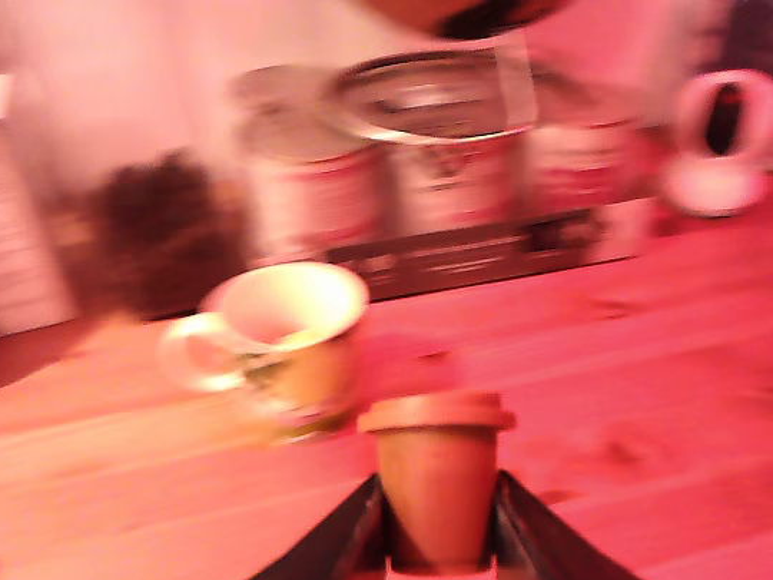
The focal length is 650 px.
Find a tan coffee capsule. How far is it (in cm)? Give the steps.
Pixel: (437, 437)
Edge pixels: (436, 394), (436, 573)
Span in the image = 573 - 394 = 179 px
Actual span: about 3.1 cm
Distance = focal length * actual span / span in the image = 650 * 3.1 / 179 = 11.3 cm
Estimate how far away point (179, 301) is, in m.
0.503
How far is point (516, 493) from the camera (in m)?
0.118
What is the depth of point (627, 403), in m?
0.410
